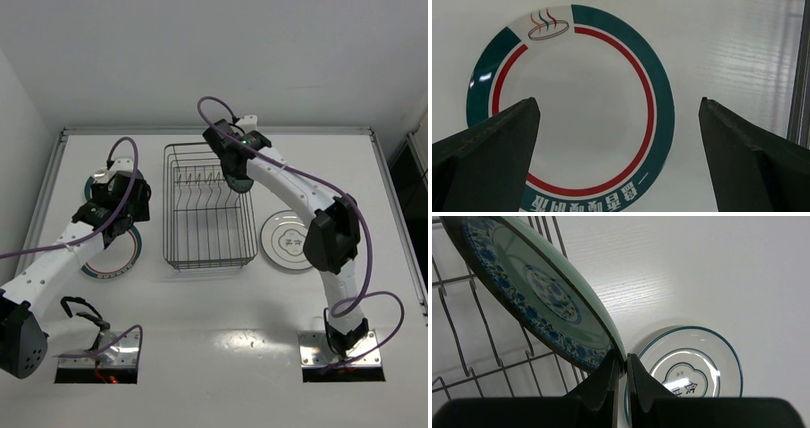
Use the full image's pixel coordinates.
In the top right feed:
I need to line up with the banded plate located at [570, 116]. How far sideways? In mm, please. left 52 mm
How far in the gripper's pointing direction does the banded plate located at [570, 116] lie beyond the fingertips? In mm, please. 87 mm
